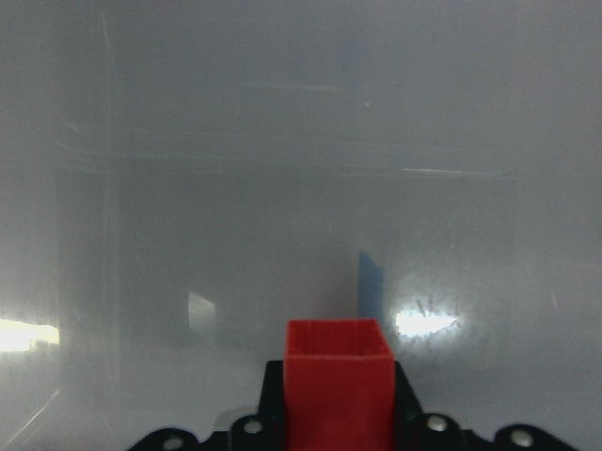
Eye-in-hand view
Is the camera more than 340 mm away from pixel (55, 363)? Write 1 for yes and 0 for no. 0
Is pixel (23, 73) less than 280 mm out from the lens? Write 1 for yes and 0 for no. 1
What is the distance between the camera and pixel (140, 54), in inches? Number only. 6.1
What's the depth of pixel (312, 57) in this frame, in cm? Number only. 16.0
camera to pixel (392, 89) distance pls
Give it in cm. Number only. 16.3
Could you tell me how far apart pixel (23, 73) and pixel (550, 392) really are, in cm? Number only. 23.9
